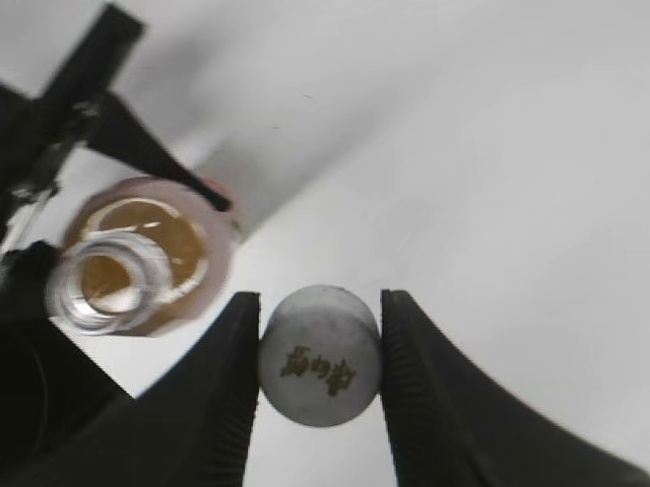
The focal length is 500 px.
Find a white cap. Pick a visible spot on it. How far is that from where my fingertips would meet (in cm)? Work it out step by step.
Where the fingertips would meet: pixel (322, 329), depth ≈ 12.1 cm
White cap: pixel (320, 356), depth ≈ 10.6 cm
Ahead = object depth - fingertip depth = 10.6 - 12.1 = -1.5 cm
Right of the fingertips ≈ 0.0 cm
Down from the fingertips ≈ 0.3 cm
Total distance = sqrt(ahead^2 + right^2 + down^2) = sqrt((-1.5)^2 + 0.0^2 + 0.3^2) = 1.5 cm
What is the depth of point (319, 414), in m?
0.109
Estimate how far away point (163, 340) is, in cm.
35.6
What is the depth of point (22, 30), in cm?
32.3
